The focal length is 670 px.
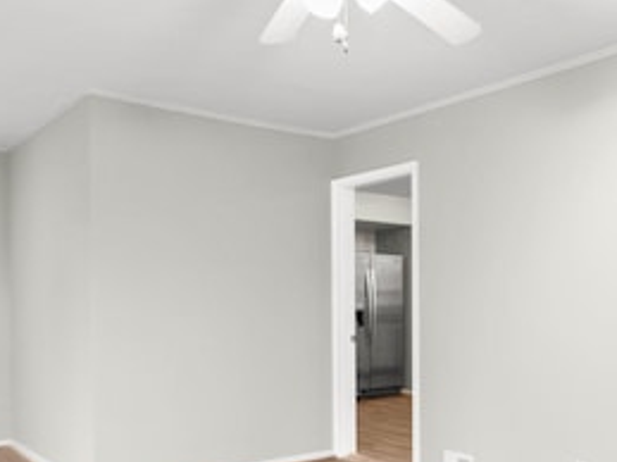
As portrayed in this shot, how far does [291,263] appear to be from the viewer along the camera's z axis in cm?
500

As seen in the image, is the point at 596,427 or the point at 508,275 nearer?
the point at 596,427

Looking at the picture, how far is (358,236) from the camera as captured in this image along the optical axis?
28.6 ft

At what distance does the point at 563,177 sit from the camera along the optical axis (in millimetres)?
3485

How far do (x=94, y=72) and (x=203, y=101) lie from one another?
27.9 inches

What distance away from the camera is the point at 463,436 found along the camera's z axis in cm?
396

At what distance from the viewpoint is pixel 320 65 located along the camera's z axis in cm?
376

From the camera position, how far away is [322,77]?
12.9 ft

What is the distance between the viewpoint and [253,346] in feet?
15.6

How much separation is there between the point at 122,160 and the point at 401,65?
1.83 m

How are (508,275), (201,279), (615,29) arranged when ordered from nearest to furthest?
(615,29) < (508,275) < (201,279)

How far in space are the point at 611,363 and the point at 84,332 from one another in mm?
3101

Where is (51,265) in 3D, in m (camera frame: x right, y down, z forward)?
(-1.72, 0.27, 4.90)

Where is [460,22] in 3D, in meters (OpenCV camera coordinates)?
(0.53, -0.69, 2.28)

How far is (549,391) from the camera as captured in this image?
344 cm

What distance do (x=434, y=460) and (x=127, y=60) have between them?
296 cm

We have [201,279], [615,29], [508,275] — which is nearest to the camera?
[615,29]

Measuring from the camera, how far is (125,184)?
439 centimetres

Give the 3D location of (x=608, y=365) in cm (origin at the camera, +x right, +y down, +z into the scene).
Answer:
(153, 68, 315)

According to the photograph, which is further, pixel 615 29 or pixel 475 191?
pixel 475 191

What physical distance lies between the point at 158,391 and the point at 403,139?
7.61ft

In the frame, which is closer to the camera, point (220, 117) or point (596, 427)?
point (596, 427)

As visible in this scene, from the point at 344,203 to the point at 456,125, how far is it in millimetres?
1299
